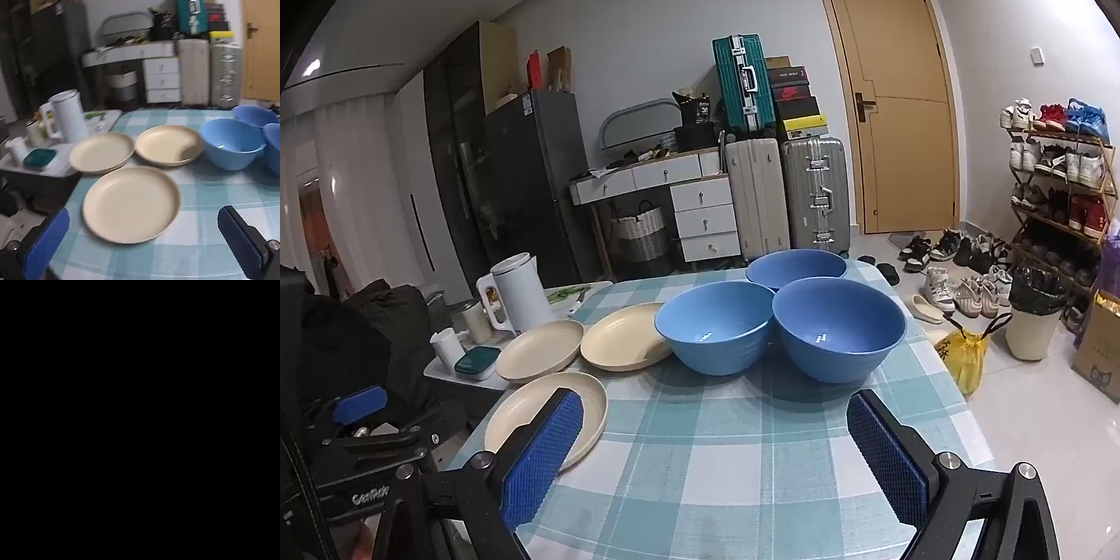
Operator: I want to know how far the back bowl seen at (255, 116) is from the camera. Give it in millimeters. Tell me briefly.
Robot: About 514 mm.
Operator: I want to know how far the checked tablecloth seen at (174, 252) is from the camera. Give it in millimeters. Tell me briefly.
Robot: About 240 mm.
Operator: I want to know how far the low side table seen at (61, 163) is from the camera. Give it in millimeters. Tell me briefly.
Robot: About 649 mm.
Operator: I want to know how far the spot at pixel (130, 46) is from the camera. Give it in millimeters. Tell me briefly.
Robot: About 1578 mm.
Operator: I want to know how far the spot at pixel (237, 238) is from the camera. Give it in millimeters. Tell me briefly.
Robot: About 74 mm.
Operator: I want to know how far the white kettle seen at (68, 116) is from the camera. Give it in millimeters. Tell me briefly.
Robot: About 729 mm.
